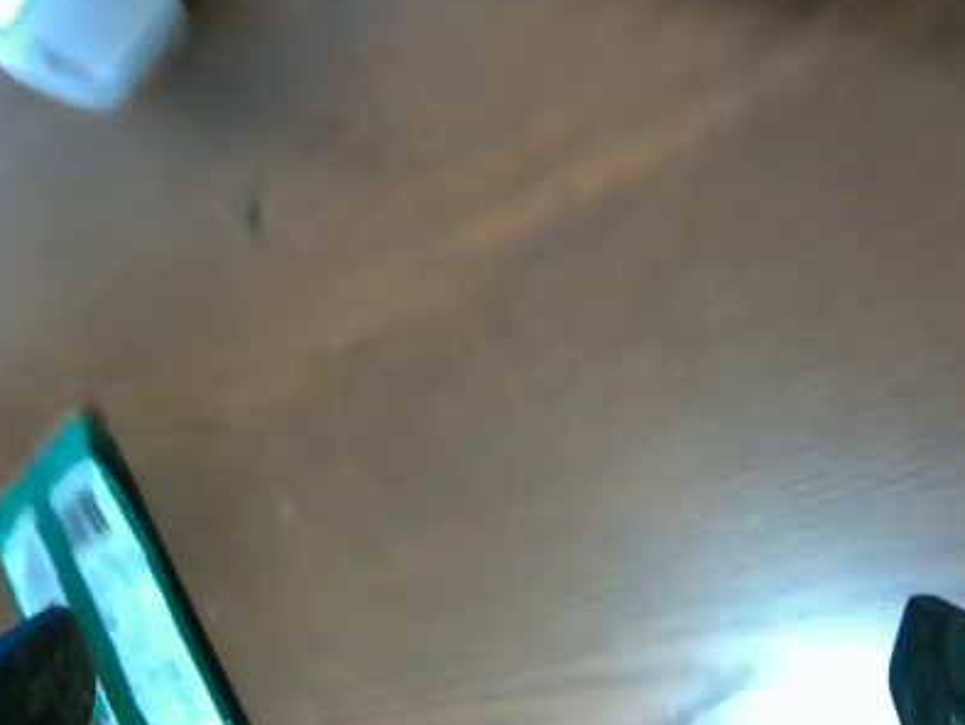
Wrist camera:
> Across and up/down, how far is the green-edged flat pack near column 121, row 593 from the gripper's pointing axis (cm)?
20.0 cm left and 21.7 cm down
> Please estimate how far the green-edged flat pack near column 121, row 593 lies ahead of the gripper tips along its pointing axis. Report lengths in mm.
277 mm
